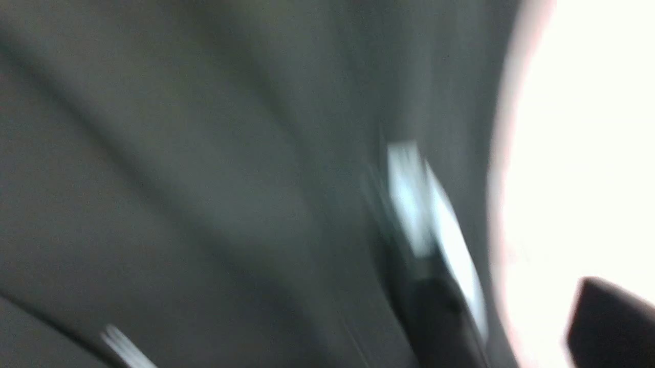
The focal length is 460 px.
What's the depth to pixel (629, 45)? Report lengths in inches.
8.0 in
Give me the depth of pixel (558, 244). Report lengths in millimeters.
219 mm
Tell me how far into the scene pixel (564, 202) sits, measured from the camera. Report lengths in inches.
8.5 in
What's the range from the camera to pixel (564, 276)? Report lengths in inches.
8.8 in
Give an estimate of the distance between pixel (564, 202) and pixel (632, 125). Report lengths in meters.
0.045 m
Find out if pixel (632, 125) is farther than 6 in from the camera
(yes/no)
Yes
